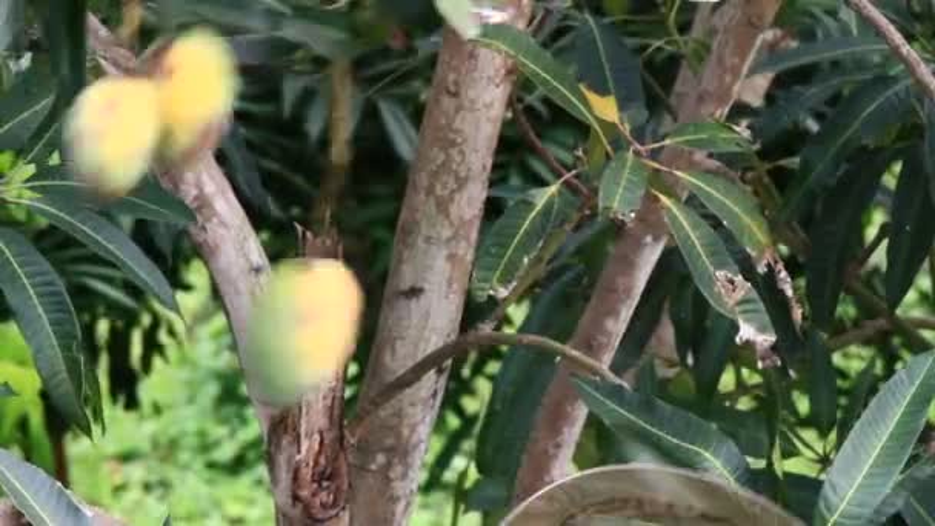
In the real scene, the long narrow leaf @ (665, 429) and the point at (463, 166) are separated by 1 foot, point to point.
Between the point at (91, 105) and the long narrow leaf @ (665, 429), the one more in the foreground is the point at (91, 105).
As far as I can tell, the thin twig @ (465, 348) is 6 feet from the camera.
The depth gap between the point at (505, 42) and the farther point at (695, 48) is 2 feet.
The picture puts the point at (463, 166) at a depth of 6 feet.
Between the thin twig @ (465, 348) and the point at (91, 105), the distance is 2 feet.
